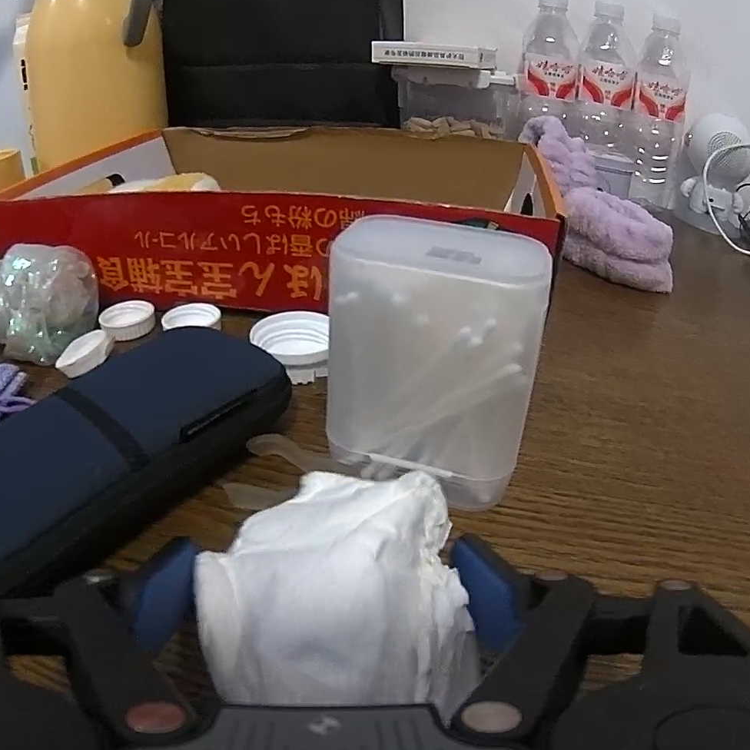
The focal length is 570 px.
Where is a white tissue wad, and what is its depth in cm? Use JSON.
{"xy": [341, 599], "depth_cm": 10.3}
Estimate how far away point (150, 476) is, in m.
0.168
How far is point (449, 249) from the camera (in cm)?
15.6
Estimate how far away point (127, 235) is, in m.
0.277
